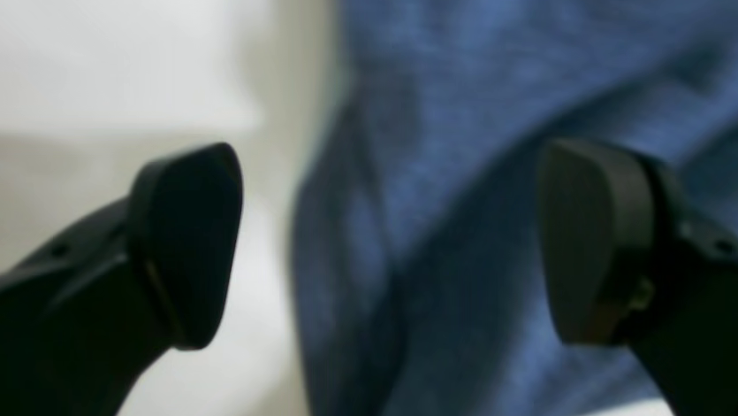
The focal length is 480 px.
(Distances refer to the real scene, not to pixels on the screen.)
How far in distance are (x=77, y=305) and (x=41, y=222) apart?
131mm

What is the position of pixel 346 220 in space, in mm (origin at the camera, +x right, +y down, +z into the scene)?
(-8, 4, 168)

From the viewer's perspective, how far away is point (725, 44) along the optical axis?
0.163 metres

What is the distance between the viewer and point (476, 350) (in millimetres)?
166

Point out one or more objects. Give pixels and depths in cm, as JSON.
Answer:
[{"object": "T-shirt", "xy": [578, 11], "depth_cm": 15.9}]

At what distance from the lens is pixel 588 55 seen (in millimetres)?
162

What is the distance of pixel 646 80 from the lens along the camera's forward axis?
0.167 metres

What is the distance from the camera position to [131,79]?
0.562ft

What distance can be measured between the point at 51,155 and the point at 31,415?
0.136 meters

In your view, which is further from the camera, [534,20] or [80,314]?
[534,20]

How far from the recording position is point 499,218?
0.168m

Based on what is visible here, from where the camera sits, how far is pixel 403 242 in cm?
17.0

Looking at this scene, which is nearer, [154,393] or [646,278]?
[646,278]

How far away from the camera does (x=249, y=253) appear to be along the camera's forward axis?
17.7cm

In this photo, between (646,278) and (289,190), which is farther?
(289,190)

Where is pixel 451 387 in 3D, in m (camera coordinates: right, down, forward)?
(0.029, 0.063, 0.167)

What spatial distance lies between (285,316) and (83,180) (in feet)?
0.280

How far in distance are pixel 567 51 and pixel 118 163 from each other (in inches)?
6.37
